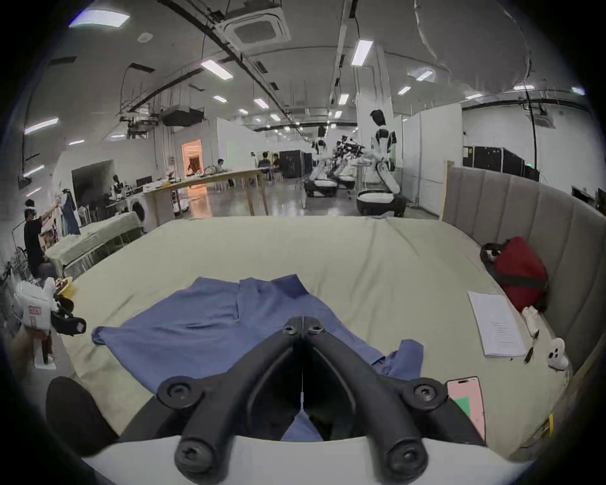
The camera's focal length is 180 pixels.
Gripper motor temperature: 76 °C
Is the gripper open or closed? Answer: Closed
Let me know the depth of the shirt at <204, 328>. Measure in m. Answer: roughly 0.31 meters
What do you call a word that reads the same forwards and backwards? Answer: A word that reads the same in both directions is called a palindrome.
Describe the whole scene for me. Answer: A gripper is held over a bed with a pale cover, where a garment is spread out near some papers, a phone and a bag. Behind the bed is a large indoor workspace with ceiling lights, a long table and several robots. A person stands at the left near another covered surface.
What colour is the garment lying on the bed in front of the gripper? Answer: Blue
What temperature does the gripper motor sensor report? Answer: The gripper motor sensor reports 76 °C.
